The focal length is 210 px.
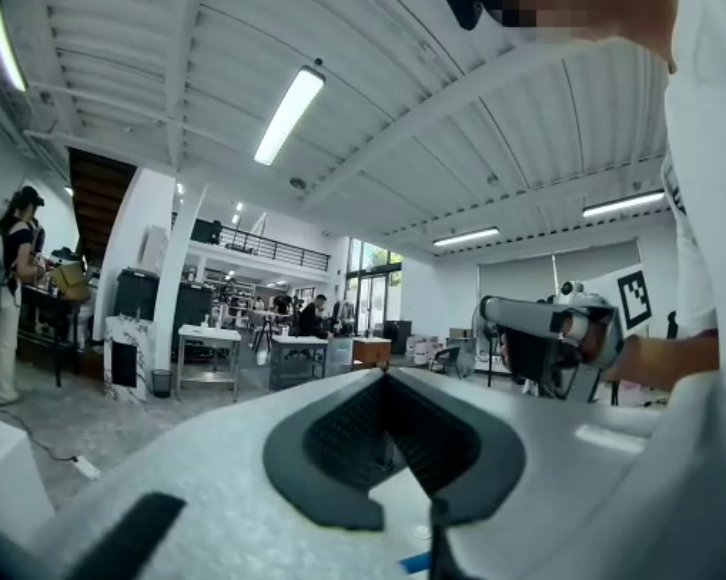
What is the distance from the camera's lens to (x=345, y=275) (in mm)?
5850

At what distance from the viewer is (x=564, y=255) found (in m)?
3.228

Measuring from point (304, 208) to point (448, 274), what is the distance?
343.6 centimetres

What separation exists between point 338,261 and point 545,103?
5498 millimetres

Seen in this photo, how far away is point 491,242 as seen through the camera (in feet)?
13.401

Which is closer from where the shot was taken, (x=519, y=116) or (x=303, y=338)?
(x=519, y=116)

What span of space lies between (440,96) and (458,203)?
184.0cm

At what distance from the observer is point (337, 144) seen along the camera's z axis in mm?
1978

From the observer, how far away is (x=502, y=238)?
3.886 metres

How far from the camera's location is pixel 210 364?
2623 millimetres

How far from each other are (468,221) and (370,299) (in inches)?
122.95

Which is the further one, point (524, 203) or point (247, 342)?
point (247, 342)

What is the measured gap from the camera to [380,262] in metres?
5.265

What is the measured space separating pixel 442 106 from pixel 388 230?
292.6cm

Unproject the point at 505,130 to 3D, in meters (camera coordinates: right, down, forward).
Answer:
(1.321, -1.472, 1.433)

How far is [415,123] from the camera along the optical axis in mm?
1422

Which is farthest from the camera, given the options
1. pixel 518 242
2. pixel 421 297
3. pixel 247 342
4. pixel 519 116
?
pixel 421 297

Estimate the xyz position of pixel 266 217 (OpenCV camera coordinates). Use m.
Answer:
(-2.404, -1.742, 4.882)

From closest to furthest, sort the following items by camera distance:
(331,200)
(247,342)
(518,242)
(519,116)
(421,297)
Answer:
(519,116) < (331,200) < (518,242) < (247,342) < (421,297)

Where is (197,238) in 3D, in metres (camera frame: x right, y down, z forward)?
(-4.698, -1.339, 5.202)

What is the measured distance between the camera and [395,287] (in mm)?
5073

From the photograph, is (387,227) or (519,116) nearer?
(519,116)

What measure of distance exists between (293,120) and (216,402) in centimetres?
285.5
